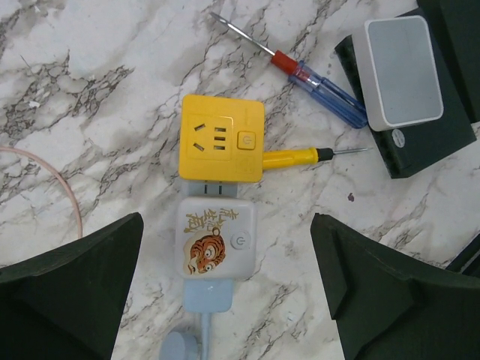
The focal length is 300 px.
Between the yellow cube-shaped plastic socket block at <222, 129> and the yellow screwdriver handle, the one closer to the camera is the yellow cube-shaped plastic socket block.
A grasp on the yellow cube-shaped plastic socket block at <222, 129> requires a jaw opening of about 5.8 centimetres.
